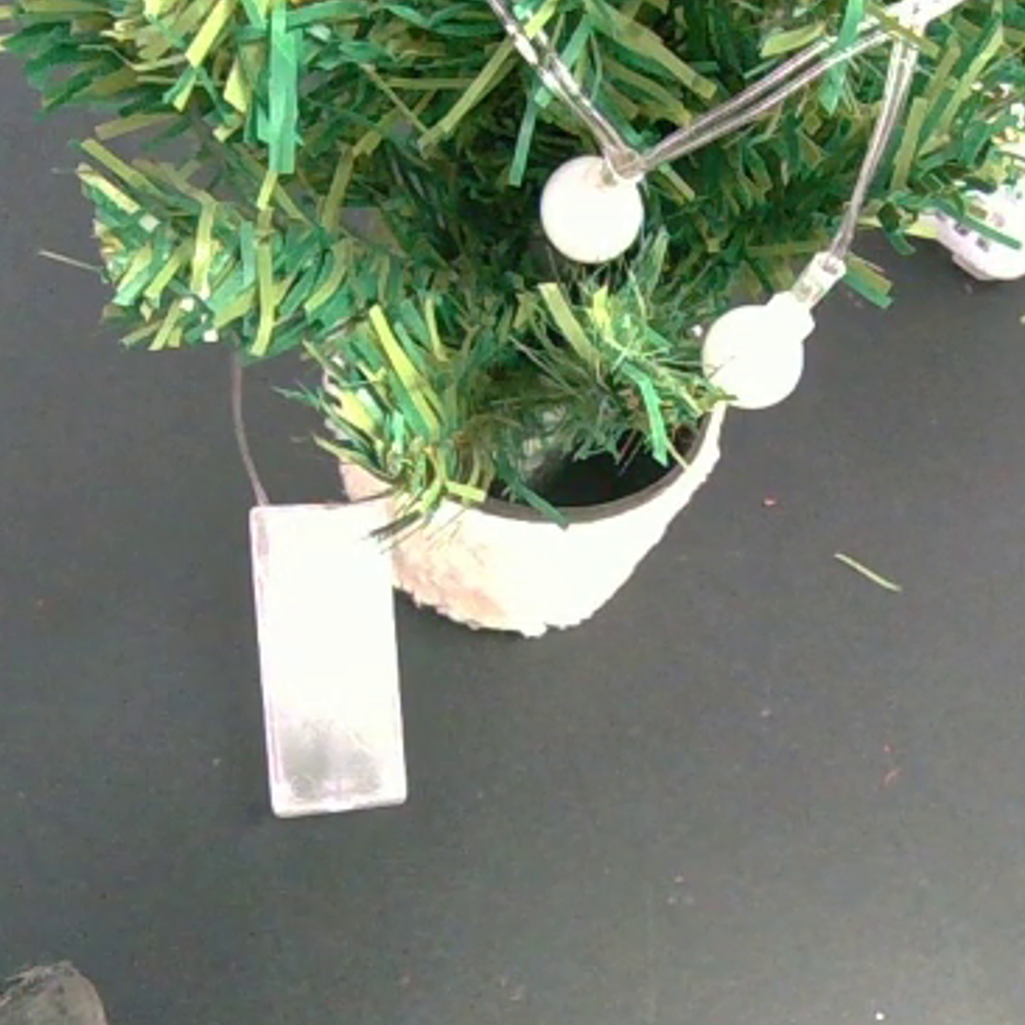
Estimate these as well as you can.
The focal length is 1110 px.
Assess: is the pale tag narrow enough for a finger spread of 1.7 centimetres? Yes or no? No
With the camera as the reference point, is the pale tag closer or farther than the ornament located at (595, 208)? farther
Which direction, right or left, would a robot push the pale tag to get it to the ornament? right
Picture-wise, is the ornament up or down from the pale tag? up
